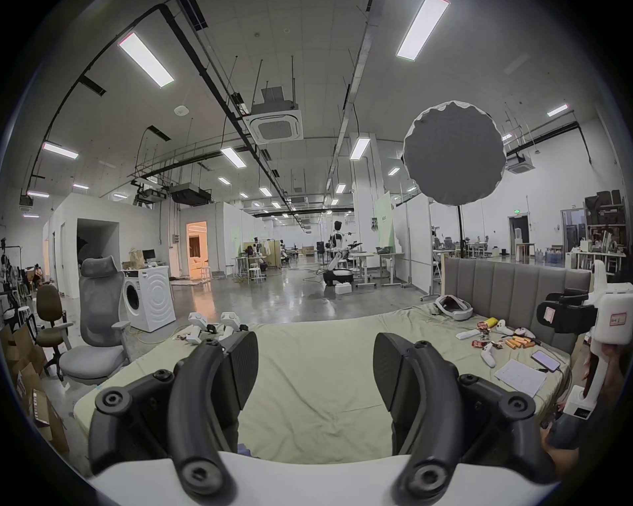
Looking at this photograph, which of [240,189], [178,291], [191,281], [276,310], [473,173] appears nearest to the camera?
[473,173]

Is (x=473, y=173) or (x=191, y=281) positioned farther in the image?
(x=191, y=281)

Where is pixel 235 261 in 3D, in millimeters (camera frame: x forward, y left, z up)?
(6839, 3147, -344)

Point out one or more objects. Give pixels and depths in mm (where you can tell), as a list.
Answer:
- washing machine [148, 297]
- grey padded headboard [507, 290]
- bare olive-green bed sheet [315, 403]: 474 mm
- office chair [98, 328]

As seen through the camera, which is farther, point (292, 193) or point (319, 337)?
point (292, 193)

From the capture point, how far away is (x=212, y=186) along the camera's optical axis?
21.554ft

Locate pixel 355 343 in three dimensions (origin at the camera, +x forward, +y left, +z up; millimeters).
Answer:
(865, -198, -457)

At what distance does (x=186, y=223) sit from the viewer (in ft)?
20.746

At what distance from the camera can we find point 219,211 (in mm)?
6530

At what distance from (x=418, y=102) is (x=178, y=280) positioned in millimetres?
9699

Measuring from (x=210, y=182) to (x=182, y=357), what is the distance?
7.620m

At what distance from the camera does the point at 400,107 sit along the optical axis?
406.4 cm

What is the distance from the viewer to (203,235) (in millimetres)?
6581

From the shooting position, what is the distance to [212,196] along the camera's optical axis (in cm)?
669.5

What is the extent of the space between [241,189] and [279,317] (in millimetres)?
6429

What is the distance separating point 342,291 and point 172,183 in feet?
23.317

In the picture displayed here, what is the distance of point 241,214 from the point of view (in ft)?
24.216

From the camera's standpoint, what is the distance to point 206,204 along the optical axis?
255.90 inches
